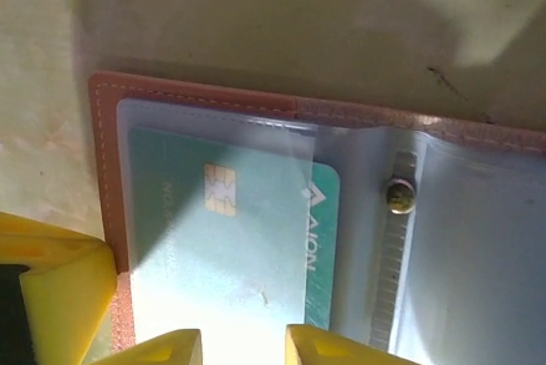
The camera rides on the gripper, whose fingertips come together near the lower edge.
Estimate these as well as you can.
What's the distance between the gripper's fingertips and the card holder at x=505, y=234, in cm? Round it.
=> 5 cm
